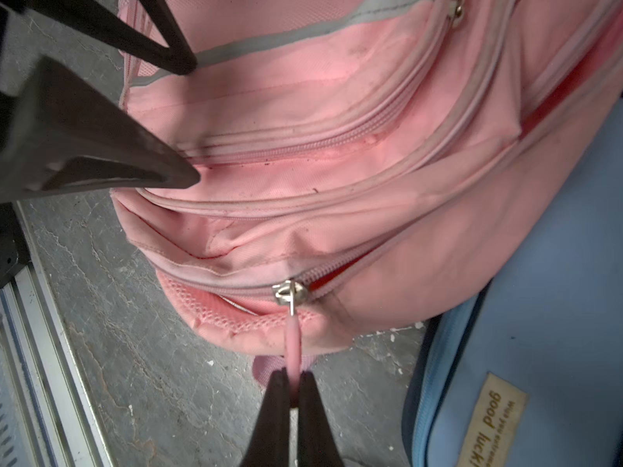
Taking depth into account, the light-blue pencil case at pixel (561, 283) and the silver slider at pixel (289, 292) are 13 cm apart.
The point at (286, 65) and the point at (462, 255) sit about 12 cm from each other.
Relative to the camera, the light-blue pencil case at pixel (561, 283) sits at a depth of 13 cm.
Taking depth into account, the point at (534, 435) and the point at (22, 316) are 45 cm apart.
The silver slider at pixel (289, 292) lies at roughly 10 cm from the camera.
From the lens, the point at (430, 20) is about 11 cm away.
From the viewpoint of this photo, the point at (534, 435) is 14 cm away.
